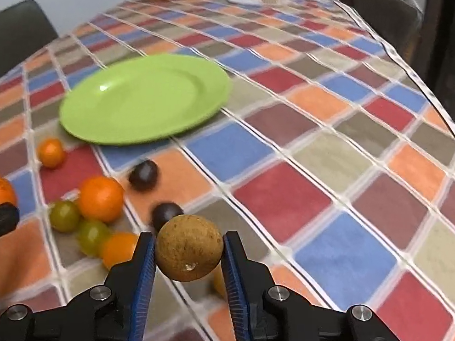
Do you think the brown kiwi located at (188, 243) is too wide for the gripper fingers if they open to 6 centimetres? Answer: No.
Picture-wise, does getting the green plate located at (144, 98) to the brown kiwi require moving it down or up? Answer: Down.
quick depth q: does the green plate located at (144, 98) need to go farther from the cam or closer to the cam to get to the brown kiwi? Answer: Closer.
